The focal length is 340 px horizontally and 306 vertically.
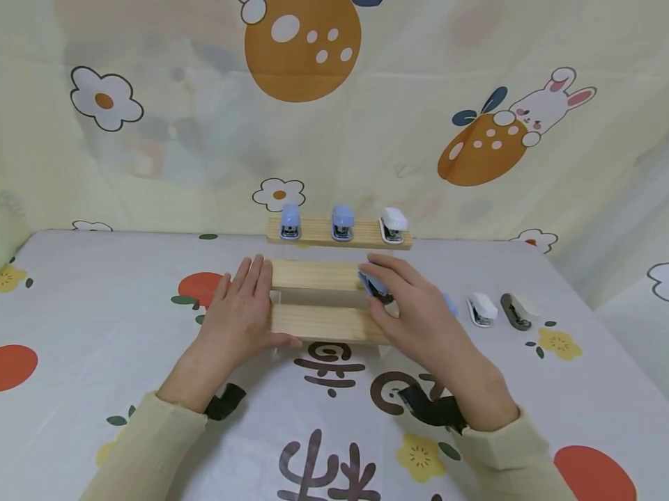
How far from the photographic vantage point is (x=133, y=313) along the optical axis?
48.8cm

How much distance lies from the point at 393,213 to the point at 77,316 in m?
0.493

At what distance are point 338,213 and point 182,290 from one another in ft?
0.978

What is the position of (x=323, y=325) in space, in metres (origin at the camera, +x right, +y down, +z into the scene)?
(-0.016, 0.113, 0.469)

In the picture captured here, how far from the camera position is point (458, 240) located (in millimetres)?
764

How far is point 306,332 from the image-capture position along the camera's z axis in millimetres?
453

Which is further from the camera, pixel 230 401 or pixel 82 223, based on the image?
pixel 82 223

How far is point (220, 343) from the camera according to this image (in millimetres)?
345

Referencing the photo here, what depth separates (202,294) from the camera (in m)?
0.539

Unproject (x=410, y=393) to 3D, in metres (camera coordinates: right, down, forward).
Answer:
(0.079, 0.169, 0.383)

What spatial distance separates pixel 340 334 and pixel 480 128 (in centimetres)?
39.6

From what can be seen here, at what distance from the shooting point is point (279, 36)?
1.220 ft

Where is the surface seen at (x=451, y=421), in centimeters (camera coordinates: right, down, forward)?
(11.3, 18.8, 36.3)

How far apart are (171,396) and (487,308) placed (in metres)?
0.465

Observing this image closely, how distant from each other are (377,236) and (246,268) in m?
0.188

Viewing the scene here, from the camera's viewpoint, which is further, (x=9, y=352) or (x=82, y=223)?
(x=82, y=223)

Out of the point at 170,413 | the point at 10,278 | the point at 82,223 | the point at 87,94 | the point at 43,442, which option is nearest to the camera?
the point at 170,413

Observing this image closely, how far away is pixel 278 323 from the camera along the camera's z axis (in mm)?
453

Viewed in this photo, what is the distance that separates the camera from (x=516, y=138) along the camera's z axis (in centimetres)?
56.8

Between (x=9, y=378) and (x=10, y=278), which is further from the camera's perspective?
(x=10, y=278)

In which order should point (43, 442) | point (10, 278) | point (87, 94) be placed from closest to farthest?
point (43, 442)
point (87, 94)
point (10, 278)

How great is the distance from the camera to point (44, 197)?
523 mm

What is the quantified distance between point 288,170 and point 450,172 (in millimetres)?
273
